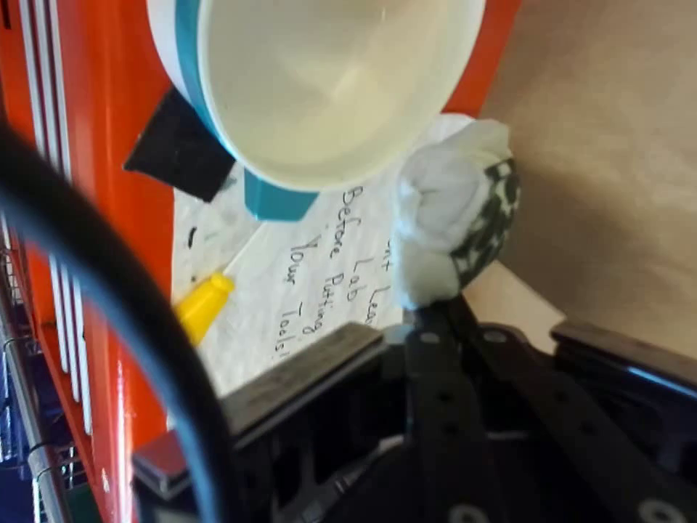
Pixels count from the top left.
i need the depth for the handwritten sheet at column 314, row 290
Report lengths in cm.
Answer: It's about 36.3 centimeters away.
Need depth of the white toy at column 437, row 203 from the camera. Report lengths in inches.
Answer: It's about 5.6 inches away.
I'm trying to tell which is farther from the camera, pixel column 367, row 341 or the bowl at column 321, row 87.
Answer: The bowl at column 321, row 87, by depth.
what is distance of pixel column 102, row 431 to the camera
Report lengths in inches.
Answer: 15.6 inches, roughly.
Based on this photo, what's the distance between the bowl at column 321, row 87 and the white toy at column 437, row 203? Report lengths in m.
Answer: Approximately 0.117 meters.
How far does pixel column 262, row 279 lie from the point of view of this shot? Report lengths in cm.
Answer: 32.4 centimeters, roughly.
